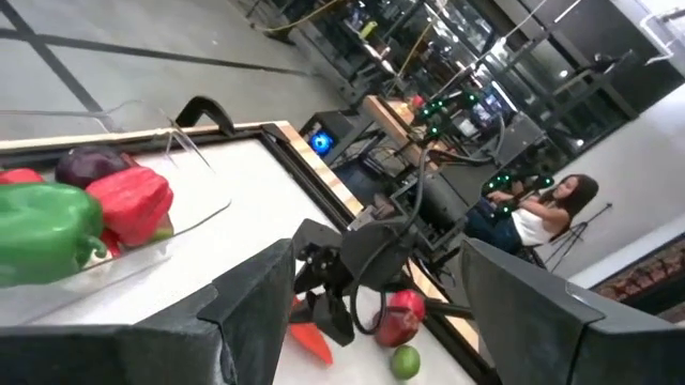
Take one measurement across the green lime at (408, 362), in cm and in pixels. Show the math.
Physical size ≈ 4.6 cm
Endpoints: (391, 362), (420, 362)
Size in pixels = 420 - 391 = 29 px
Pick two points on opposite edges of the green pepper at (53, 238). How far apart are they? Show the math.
Physical size ≈ 7.3 cm
Endpoints: (53, 183), (53, 280)
Size in pixels = 280 - 183 = 97 px
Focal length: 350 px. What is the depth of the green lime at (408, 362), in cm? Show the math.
Depth = focal length * physical size / size in pixels = 350 * 4.6 / 29 = 55.5 cm
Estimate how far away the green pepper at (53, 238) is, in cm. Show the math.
Depth = focal length * physical size / size in pixels = 350 * 7.3 / 97 = 26.3 cm
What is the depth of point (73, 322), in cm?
31.0
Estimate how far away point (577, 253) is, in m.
4.065
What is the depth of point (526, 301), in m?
0.072
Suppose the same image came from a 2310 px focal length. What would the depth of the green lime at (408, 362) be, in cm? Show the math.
Depth = focal length * physical size / size in pixels = 2310 * 4.6 / 29 = 366.4 cm
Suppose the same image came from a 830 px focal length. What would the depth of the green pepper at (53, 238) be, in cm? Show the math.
Depth = focal length * physical size / size in pixels = 830 * 7.3 / 97 = 62.5 cm
